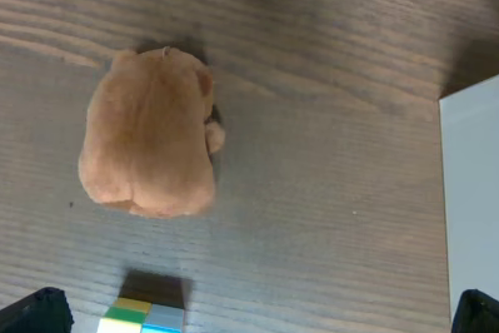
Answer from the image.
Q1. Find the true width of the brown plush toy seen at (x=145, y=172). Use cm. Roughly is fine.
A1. 9 cm

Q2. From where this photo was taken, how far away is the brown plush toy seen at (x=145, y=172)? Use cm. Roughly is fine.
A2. 23 cm

